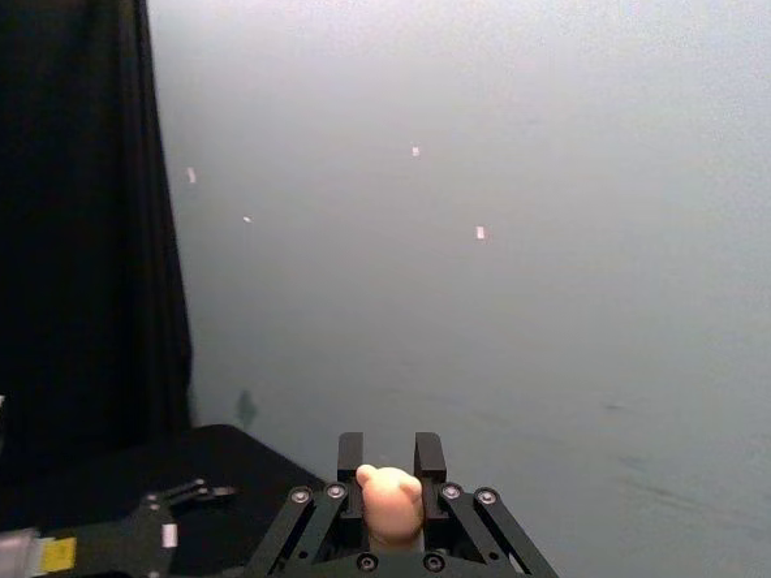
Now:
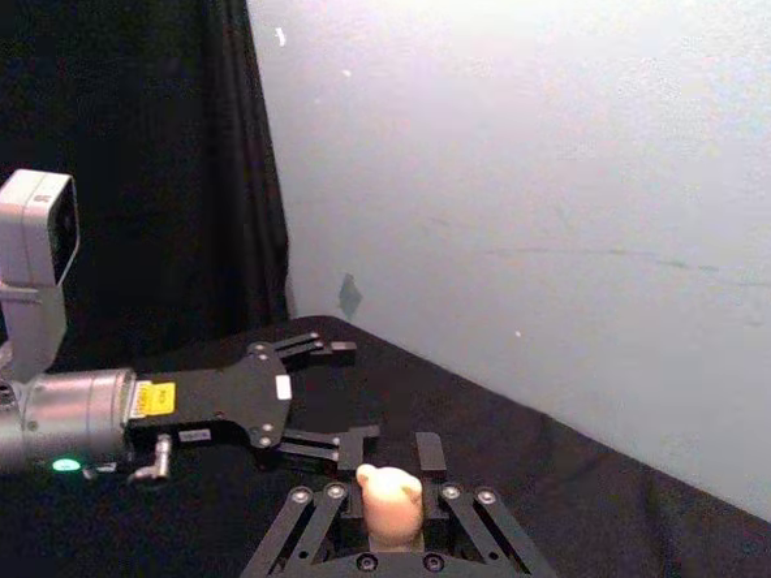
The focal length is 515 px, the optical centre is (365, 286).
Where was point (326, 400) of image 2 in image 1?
[217, 518]
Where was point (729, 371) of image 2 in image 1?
[522, 499]
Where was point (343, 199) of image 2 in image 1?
[242, 324]
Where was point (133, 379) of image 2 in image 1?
[37, 537]
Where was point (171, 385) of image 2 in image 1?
[71, 541]
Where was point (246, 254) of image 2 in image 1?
[151, 365]
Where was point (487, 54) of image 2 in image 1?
[353, 234]
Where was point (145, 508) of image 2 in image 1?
out of view
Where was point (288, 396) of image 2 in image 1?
[173, 544]
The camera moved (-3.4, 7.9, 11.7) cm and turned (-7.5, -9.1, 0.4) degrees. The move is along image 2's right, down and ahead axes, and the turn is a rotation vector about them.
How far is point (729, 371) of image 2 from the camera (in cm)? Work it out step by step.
In image 1: (522, 499)
Lens distortion: small
Without the rotation = (522, 499) rotated by (7.5, 9.1, -0.4) degrees = (609, 433)
Shift in x = 609 - 729 = -120 px
Pixels from centre = 609 - 365 = 244 px
Depth = (focal length × move right - pixels from centre × move ahead) / shift = (515 × (-3.4) - 244 × 11.7) / (-120) = (-1751 - 2854.8) / (-120) = -4605.8 / (-120) = 38.4 cm
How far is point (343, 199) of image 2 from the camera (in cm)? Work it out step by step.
In image 1: (242, 324)
Lens distortion: small
Without the rotation = (242, 324) rotated by (7.5, 9.1, -0.4) degrees = (326, 257)
Shift in y = 257 - 199 = 58 px
Pixels from centre = 257 - 286 = -29 px
Depth = (focal length × move down - pixels from centre × move ahead) / shift = (515 × 7.9 - (-29) × 11.7) / 58 = (4068.5 - (-339.3)) / 58 = 4407.8 / 58 = 76.0 cm
